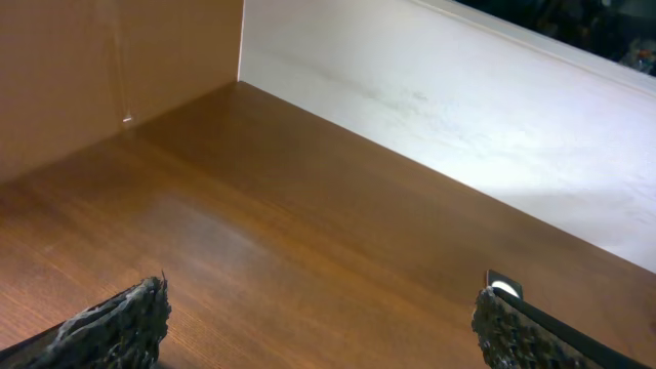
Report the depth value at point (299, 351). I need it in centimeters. Maybe 44.6 centimeters.
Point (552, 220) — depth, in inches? Maybe 34.8 inches.
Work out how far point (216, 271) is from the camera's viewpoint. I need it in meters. 0.501 meters or so.
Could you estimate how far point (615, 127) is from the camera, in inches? 28.6 inches or so.
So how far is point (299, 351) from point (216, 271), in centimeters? roughly 16.9 centimeters
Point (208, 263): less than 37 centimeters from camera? No.
